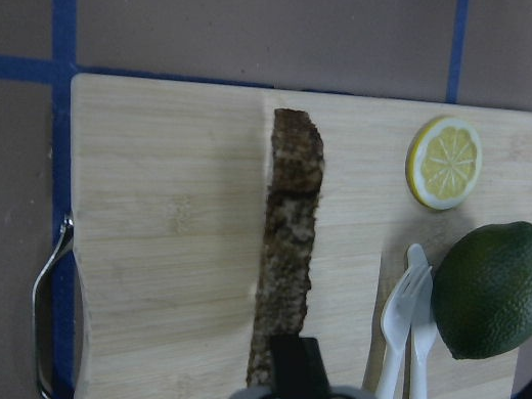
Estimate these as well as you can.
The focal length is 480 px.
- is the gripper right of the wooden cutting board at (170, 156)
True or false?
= true
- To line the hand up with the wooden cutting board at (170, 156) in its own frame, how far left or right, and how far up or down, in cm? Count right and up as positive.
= [-5.4, 6.8]
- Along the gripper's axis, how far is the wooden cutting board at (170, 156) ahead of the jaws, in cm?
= 7.3
